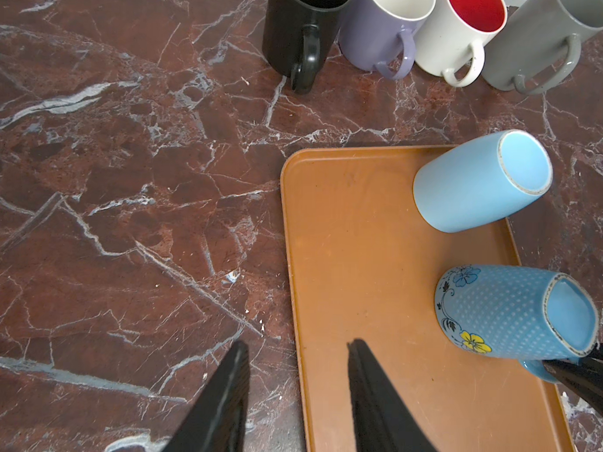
remaining fingertip advance to the plain light-blue mug at x=480, y=180: 176 mm
left or right from the jaws to the plain light-blue mug at x=480, y=180: Right
